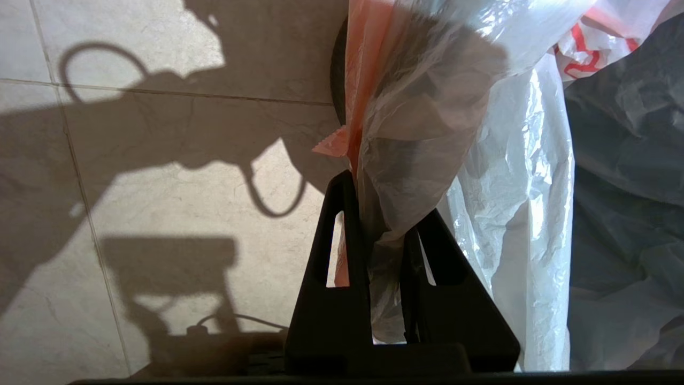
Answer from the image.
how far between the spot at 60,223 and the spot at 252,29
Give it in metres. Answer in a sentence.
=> The segment joining the spot at 60,223 and the spot at 252,29 has a length of 0.302 metres.
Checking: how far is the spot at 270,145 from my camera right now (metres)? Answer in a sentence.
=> Along the camera's viewing axis, the spot at 270,145 is 0.382 metres out.
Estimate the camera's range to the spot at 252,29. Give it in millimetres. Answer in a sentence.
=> From the viewpoint of this photo, the spot at 252,29 is 329 millimetres away.
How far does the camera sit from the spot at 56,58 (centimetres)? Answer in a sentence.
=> In this image, the depth of the spot at 56,58 is roughly 31.3 centimetres.
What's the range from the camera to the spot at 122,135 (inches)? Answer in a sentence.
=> In camera coordinates, the spot at 122,135 has a depth of 13.8 inches.
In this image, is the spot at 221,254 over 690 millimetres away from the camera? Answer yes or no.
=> No.
